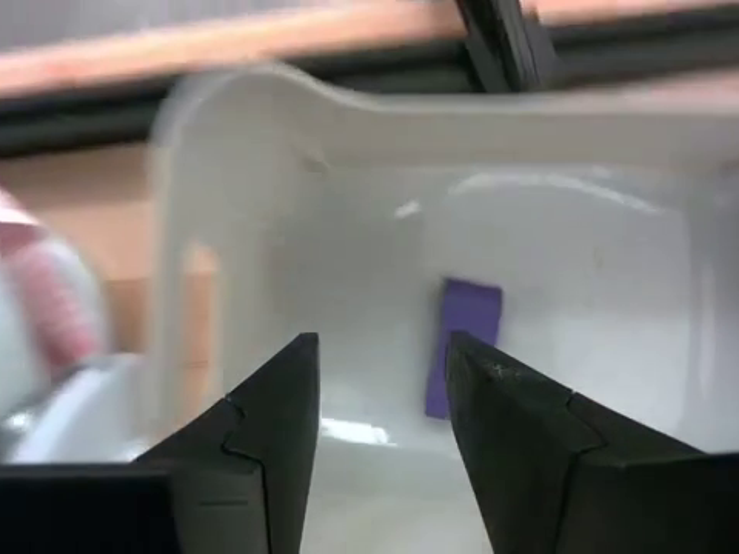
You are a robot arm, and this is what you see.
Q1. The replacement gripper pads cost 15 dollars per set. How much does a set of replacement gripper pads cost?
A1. A set of replacement gripper pads costs 15 dollars.

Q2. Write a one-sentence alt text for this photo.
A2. A robot gripper with black fingers reaches over a white bin holding a small purple block.

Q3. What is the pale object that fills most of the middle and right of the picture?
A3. A white plastic bin

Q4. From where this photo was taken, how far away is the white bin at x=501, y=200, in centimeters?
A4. The white bin at x=501, y=200 has a depth from the camera of 18.0 centimetres.

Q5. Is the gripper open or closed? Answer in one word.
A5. Open

